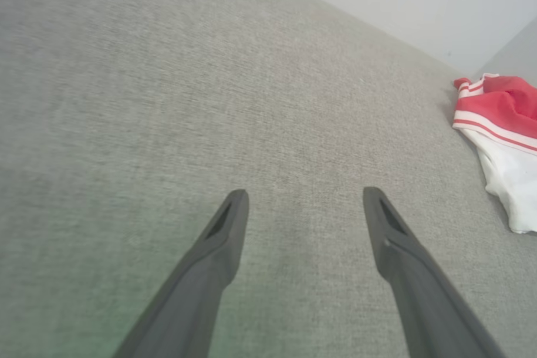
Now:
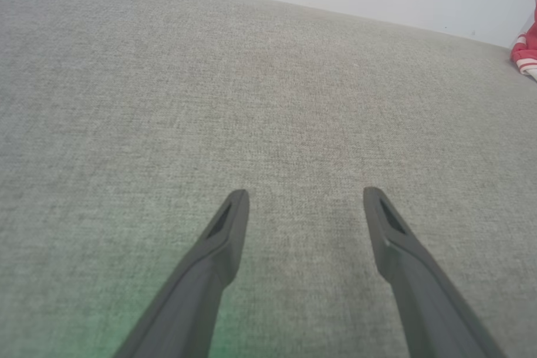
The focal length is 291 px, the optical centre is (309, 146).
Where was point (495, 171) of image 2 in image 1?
[446, 190]
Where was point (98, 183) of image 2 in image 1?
[171, 153]
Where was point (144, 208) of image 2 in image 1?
[209, 179]
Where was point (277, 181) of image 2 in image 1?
[303, 173]
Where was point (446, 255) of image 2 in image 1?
hidden
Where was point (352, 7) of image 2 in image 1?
[352, 0]
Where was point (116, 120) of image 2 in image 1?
[177, 97]
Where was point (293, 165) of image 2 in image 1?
[314, 163]
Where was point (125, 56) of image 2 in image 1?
[175, 30]
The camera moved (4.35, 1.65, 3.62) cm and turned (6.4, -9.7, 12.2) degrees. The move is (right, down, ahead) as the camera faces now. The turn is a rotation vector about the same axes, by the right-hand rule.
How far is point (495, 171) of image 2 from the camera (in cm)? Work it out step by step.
In image 1: (446, 190)
Lens distortion: small
With the camera's turn undone = (446, 190) rotated by (-6.4, 9.7, -12.2) degrees = (526, 191)
Disparity in x = 526 - 495 = 31 px
Pixels from centre = 526 - 309 = 217 px
Depth = (focal length * move right - pixels from centre * move ahead) / disparity = (291 * 4.35 - 217 * 3.62) / 31 = (1265.85 - 785.54) / 31 = 480.31 / 31 = 15.5 cm
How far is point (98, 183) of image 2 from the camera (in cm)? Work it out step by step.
In image 1: (171, 153)
Lens distortion: small
With the camera's turn undone = (171, 153) rotated by (-6.4, 9.7, -12.2) degrees = (233, 207)
Disparity in x = 233 - 98 = 135 px
Pixels from centre = 233 - 309 = -76 px
Depth = (focal length * move right - pixels from centre * move ahead) / disparity = (291 * 4.35 - (-76) * 3.62) / 135 = (1265.85 - (-275.12)) / 135 = 1540.97 / 135 = 11.4 cm
